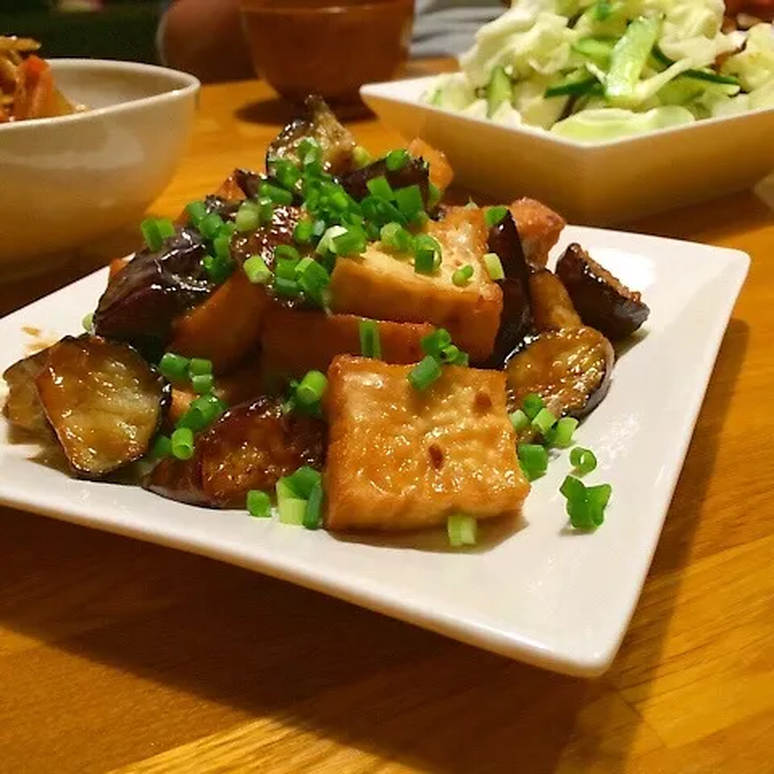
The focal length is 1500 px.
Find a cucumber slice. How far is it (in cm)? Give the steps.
Location: (631, 60)
Endpoints: (611, 104), (649, 18)
Size in the image = √((649 - 611)² + (104 - 18)²) = 94 px
Real size ≈ 3.5 cm
Depth = focal length · real size / size in the image = 1500 · 3.5 / 94 = 55.9 cm
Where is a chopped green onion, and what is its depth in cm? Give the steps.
Location: (313, 507)
Endpoints: (310, 528), (318, 479)
Size in the image = √((318 - 310)² + (528 - 479)²) = 50 px
Real size ≈ 1.1 cm
Depth = focal length · real size / size in the image = 1500 · 1.1 / 50 = 33.0 cm
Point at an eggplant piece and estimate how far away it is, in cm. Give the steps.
Location: (510, 291)
Endpoints: (503, 365), (508, 212)
Size in the image = √((508 - 503)² + (365 - 212)²) = 153 px
Real size ≈ 3.9 cm
Depth = focal length · real size / size in the image = 1500 · 3.9 / 153 = 38.2 cm
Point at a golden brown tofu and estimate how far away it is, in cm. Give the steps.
Location: (418, 447)
Endpoints: (329, 437), (516, 458)
Size in the image = √((516 - 329)² + (458 - 437)²) = 188 px
Real size ≈ 4.1 cm
Depth = focal length · real size / size in the image = 1500 · 4.1 / 188 = 32.7 cm
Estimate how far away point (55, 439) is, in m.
0.352
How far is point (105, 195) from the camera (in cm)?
47.2
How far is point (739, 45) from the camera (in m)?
0.580
